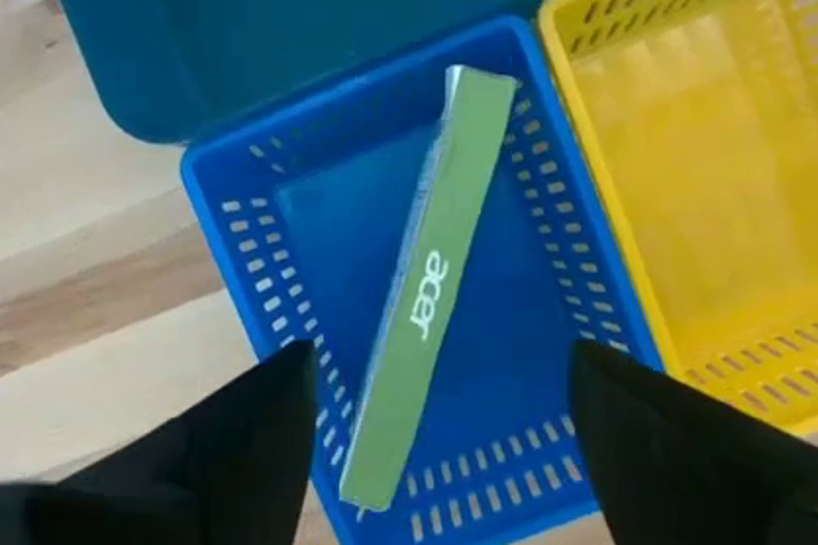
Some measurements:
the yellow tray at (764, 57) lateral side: right
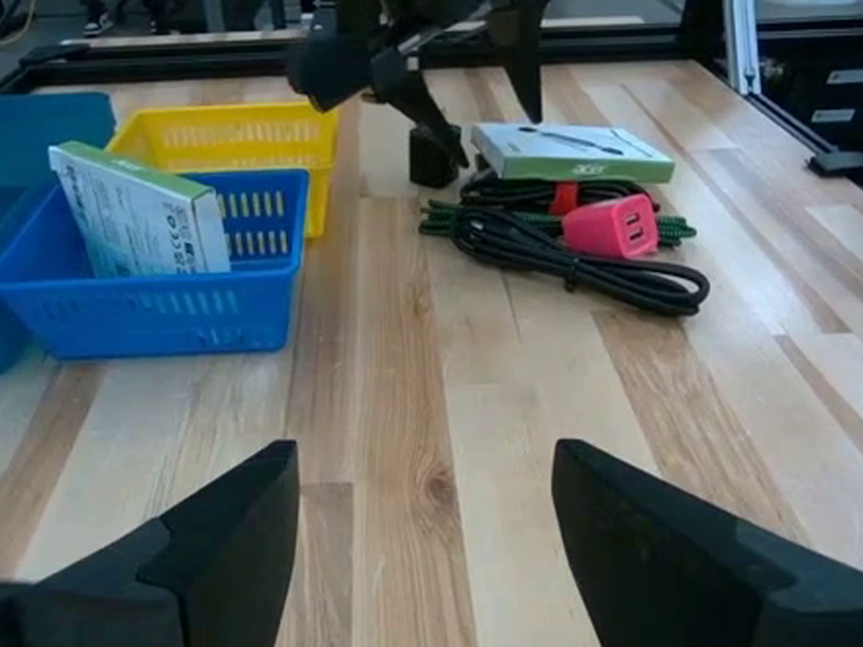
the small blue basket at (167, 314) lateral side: left
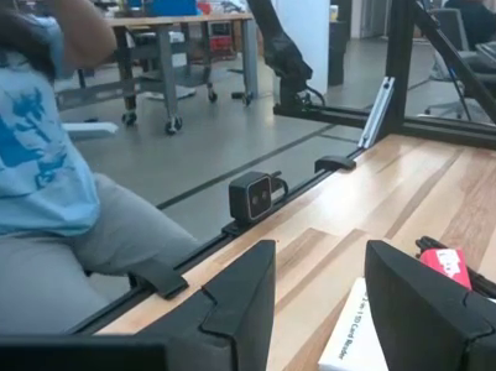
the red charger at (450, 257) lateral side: right
